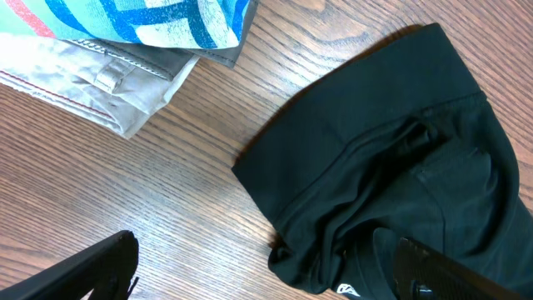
forward distance from the fingertips along the gripper's pointing direction to the dark cloth at <380, 165>	11.6cm
the dark cloth at <380, 165> lateral offset relative to the gripper	right by 9.0cm
